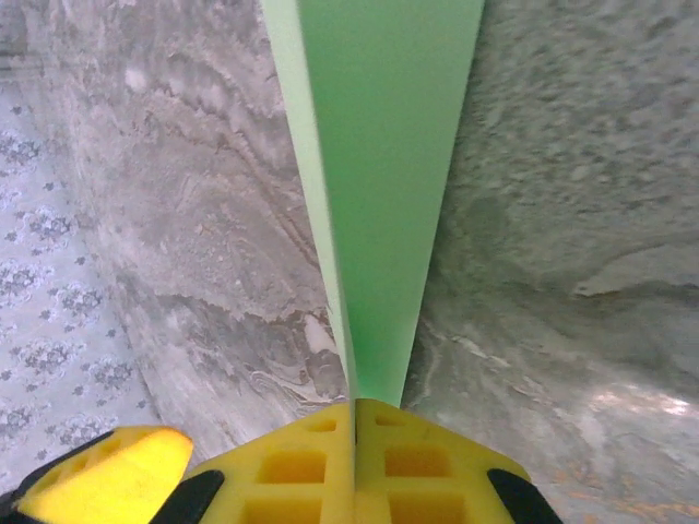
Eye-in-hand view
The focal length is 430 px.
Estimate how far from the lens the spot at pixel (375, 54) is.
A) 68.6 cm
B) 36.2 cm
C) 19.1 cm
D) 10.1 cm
D)

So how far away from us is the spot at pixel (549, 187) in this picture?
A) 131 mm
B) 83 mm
B)

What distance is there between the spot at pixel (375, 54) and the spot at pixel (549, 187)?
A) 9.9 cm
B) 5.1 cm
B)

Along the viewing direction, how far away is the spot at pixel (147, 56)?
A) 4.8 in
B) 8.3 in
B)

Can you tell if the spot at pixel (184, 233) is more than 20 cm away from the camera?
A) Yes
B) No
A)

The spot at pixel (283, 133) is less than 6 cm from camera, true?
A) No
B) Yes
A)

